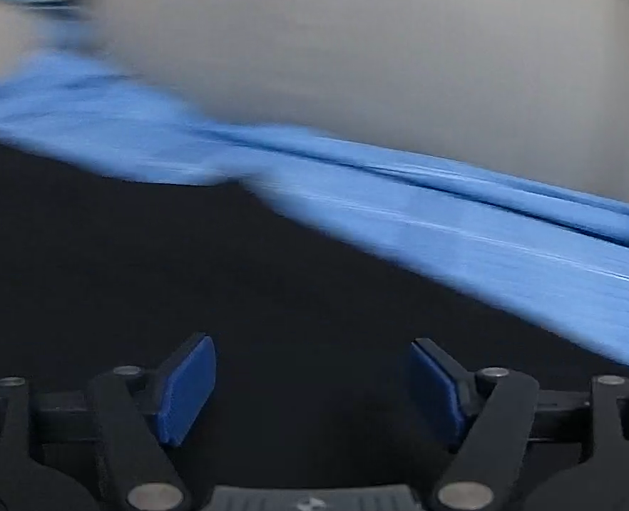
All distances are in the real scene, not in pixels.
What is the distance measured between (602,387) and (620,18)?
52.2 centimetres

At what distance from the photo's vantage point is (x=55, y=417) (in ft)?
0.281

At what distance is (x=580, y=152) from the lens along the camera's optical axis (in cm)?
46.6

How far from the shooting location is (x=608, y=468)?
0.059 m

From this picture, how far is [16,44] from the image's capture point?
20.84 inches

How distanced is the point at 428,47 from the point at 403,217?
0.707ft

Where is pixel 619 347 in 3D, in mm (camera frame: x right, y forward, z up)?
(165, 253, -53)

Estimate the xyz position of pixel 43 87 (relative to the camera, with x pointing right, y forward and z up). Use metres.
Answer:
(-0.312, 0.531, 0.187)

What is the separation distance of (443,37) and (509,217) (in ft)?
0.667

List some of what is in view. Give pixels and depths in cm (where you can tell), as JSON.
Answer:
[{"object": "towel", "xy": [533, 218]}, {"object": "pants", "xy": [104, 261]}, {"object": "grey backrest", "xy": [461, 46], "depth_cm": 47.3}]

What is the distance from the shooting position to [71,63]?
552mm

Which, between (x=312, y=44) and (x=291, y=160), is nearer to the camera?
(x=291, y=160)

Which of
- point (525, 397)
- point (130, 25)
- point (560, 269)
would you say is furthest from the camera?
point (130, 25)

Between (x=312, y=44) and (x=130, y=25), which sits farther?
(x=130, y=25)

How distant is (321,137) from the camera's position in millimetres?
520

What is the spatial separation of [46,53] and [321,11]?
0.329 metres

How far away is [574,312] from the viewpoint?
28.1 centimetres

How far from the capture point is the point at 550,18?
1.488ft
